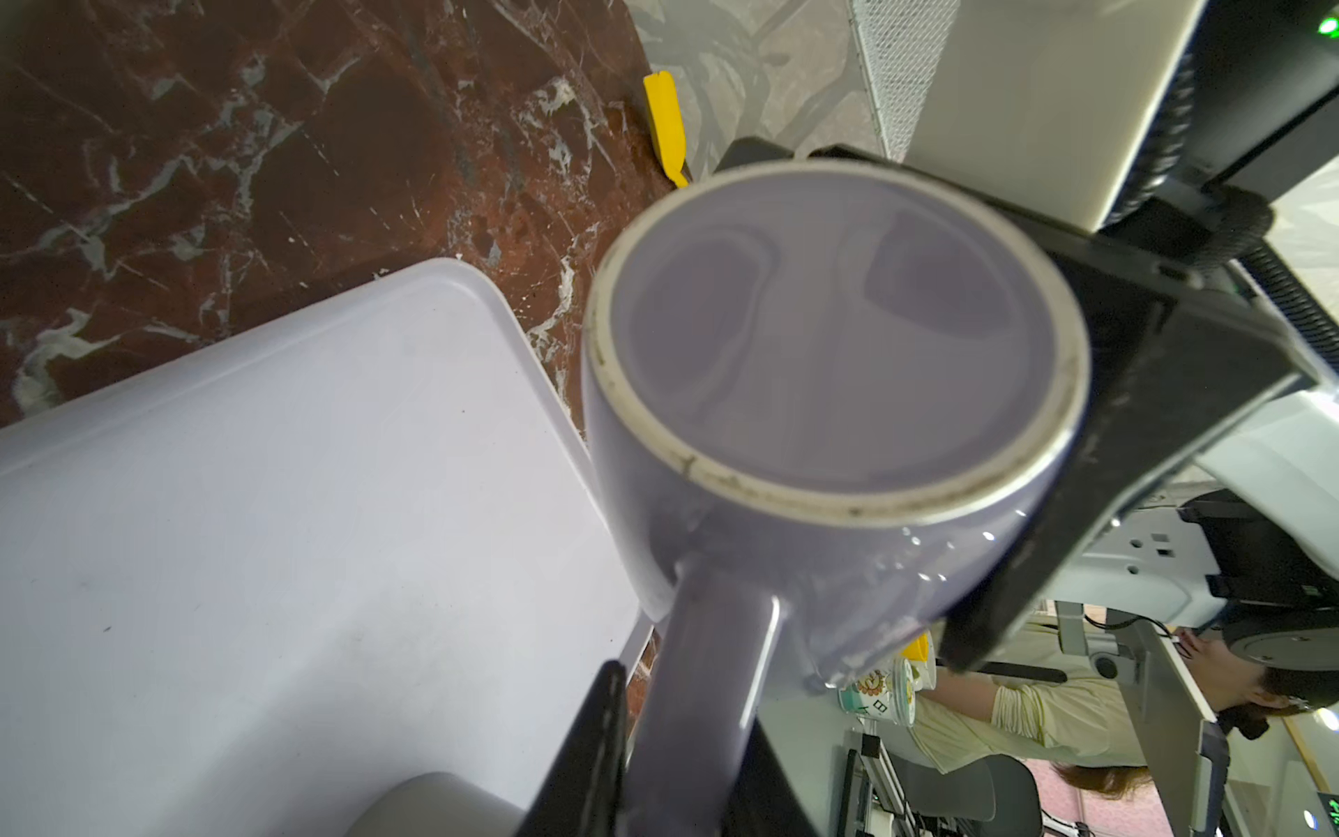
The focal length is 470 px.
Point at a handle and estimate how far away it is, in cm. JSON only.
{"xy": [732, 655], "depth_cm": 7.3}
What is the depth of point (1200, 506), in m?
0.319
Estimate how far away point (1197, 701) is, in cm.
49.7
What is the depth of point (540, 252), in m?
0.327
